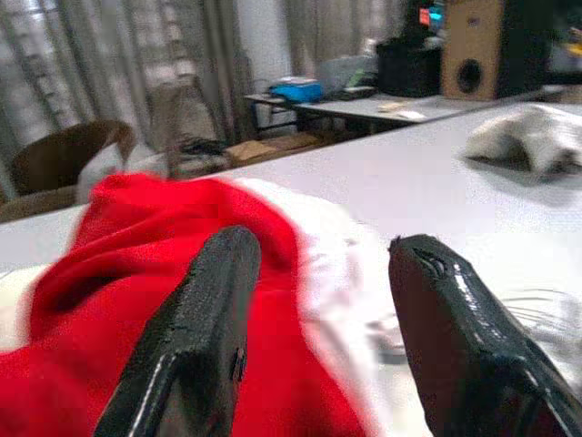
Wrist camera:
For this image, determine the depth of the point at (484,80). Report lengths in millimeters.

1171 mm.

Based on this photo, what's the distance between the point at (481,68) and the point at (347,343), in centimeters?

122.0 cm or so.

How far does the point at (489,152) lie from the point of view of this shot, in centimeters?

Around 66.9 cm.

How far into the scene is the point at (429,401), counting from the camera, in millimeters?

Roughly 74 mm from the viewpoint.

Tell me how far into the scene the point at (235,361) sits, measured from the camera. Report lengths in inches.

The point at (235,361) sits about 2.8 in away.

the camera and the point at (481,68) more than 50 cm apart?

Yes.

